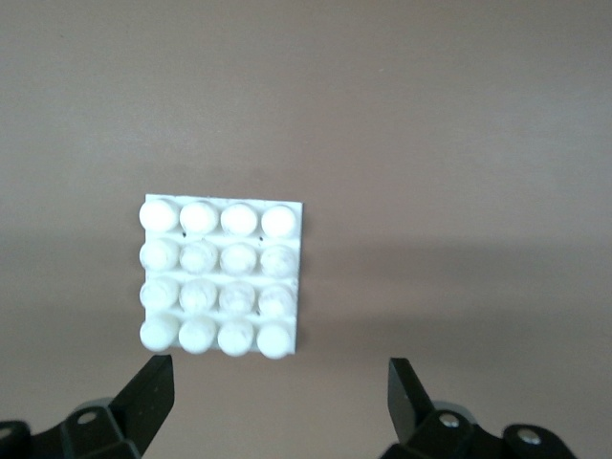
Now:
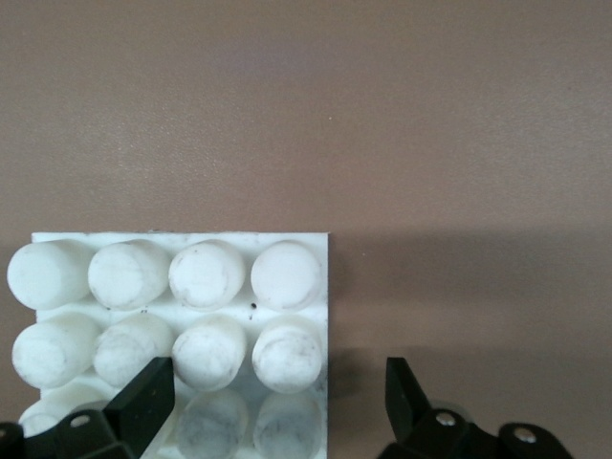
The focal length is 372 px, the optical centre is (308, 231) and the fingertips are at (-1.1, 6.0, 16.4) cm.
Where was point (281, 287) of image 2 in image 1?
[276, 227]
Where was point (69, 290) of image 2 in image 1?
[170, 224]
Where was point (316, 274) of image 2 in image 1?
[294, 222]
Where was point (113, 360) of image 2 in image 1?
[191, 259]
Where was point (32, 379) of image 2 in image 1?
[150, 267]
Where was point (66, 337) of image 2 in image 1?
[167, 247]
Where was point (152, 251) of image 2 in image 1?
[211, 207]
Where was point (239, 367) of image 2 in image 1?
[253, 267]
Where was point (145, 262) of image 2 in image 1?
[209, 211]
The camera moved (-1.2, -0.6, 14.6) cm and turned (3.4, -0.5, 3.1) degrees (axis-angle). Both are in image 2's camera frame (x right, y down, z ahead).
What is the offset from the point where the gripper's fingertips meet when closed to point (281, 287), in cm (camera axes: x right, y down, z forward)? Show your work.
Match in image 1: (276, 227)
Lens distortion: small
With the camera's turn undone = (276, 227) rotated by (-3.4, 0.5, -3.1) degrees = (280, 251)
Parallax in y = 251 - 287 = -36 px
Pixels from centre = 251 - 231 = 20 px
Depth = (focal length * move down - pixels from centre * move ahead) / parallax = (372 * (-0.6) - 20 * 14.6) / (-36) = (-223.2 - 292) / (-36) = -515.2 / (-36) = 14.3 cm
Right of the camera = (x - centre x) * depth / focal length = (281 - 308) * 14.3 / 372 = -1.0 cm
Down from the camera = (y - centre y) * depth / focal length = (287 - 231) * 14.3 / 372 = 2.2 cm
From the fingertips = (right, down, depth) - fingertips = (-1.0, 2.2, 14.3) - (-1.1, 6.0, 16.4) = (0.1, -3.8, -2.1) cm
Is that point where the fingertips would close? no
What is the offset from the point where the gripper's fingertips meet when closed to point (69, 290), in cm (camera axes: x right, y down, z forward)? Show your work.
Match in image 1: (170, 224)
Lens distortion: small
With the camera's turn undone = (170, 224) rotated by (-3.4, 0.5, -3.1) degrees = (174, 253)
Parallax in x = 174 - 69 = 105 px
Pixels from centre = 174 - 308 = -134 px
Depth = (focal length * move right - pixels from centre * move ahead) / parallax = (372 * (-1.2) - (-134) * 14.6) / 105 = (-446.4 - (-1956.4)) / 105 = 1510 / 105 = 14.4 cm
Right of the camera = (x - centre x) * depth / focal length = (69 - 308) * 14.4 / 372 = -9.3 cm
Down from the camera = (y - centre y) * depth / focal length = (290 - 231) * 14.4 / 372 = 2.3 cm
From the fingertips = (right, down, depth) - fingertips = (-9.3, 2.3, 14.4) - (-1.1, 6.0, 16.4) = (-8.2, -3.7, -2.0) cm
Is that point where the fingertips would close? no
